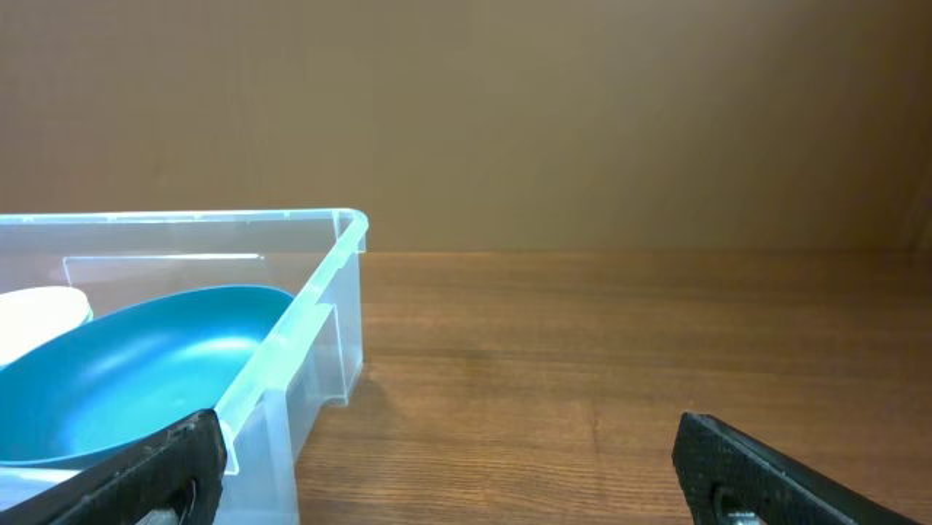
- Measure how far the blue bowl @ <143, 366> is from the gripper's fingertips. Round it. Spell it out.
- thirty-eight centimetres
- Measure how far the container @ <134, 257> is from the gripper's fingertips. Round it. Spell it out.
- forty-four centimetres
